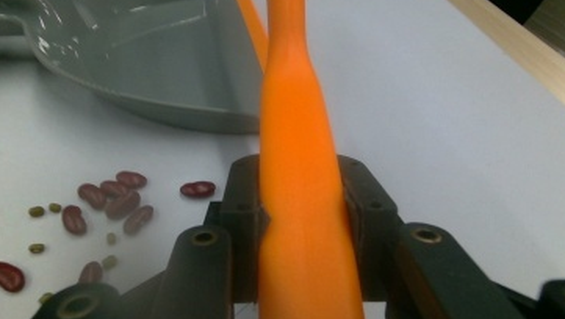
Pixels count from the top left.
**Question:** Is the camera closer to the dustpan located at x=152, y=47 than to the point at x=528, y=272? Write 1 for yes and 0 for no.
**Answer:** 0

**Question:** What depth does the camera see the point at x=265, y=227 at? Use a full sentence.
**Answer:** The range from the camera to the point at x=265, y=227 is 3.2 inches.

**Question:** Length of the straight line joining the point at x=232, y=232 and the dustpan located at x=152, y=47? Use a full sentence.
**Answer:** The dustpan located at x=152, y=47 lies at a distance from the point at x=232, y=232 of about 8.0 inches.

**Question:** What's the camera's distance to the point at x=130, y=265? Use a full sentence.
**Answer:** The point at x=130, y=265 is at a depth of 5.4 inches.

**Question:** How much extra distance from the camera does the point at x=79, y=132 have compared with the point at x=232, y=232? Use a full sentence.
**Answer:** The point at x=79, y=132 is more remote from the camera than the point at x=232, y=232 by 4.1 inches.

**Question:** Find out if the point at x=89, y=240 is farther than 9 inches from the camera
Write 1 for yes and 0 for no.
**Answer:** 0

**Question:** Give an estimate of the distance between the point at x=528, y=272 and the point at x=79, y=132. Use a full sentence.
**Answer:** The Euclidean distance from the point at x=528, y=272 to the point at x=79, y=132 measures 9.2 inches.

